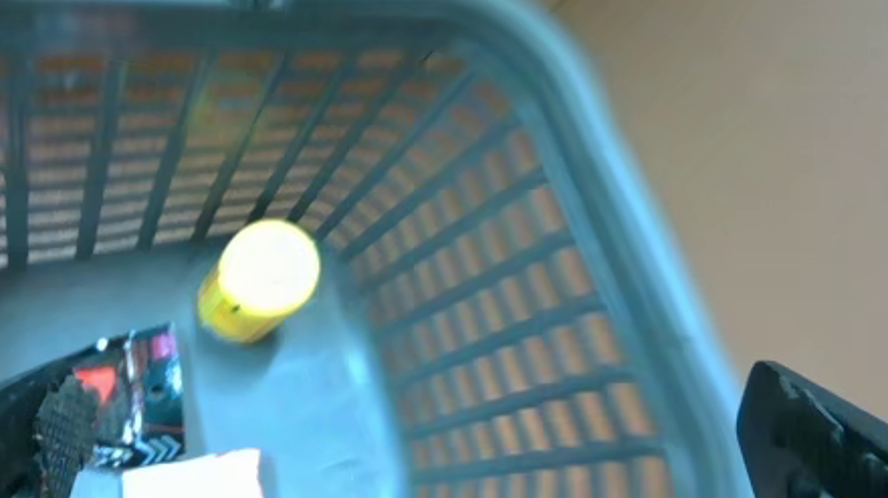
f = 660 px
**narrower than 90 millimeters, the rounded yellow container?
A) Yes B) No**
A)

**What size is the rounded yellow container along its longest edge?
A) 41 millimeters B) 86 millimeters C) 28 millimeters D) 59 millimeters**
B)

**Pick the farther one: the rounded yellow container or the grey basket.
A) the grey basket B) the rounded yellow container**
B)

